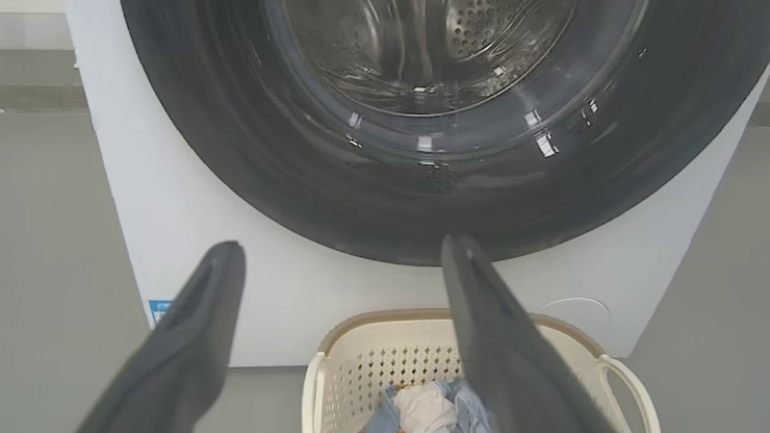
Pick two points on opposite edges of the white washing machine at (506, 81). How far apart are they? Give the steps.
True size ≈ 53.7 cm
Edges: (84, 81), (760, 81)
Apparent size = 760 - 84 = 676 px
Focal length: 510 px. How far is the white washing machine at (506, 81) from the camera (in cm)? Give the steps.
Depth = focal length × true size / apparent size = 510 × 53.7 / 676 = 40.5 cm
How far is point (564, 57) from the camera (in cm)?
45.4
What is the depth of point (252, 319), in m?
0.572
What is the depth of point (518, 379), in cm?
7.5
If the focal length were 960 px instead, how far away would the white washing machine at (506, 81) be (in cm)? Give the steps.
Depth = focal length × true size / apparent size = 960 × 53.7 / 676 = 76.3 cm
